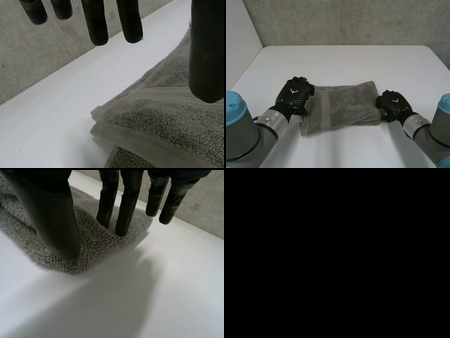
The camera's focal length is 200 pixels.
the spot at pixel (155, 40)/the spot at pixel (95, 98) closer to camera	the spot at pixel (95, 98)
closer one (the spot at pixel (110, 13), the spot at pixel (75, 79))	the spot at pixel (75, 79)
deeper of the spot at pixel (73, 6) and the spot at pixel (86, 152)	the spot at pixel (73, 6)
depth at the spot at pixel (3, 80)	65.8 centimeters
Euclidean the spot at pixel (86, 152)–the spot at pixel (75, 79)	29.2 centimeters
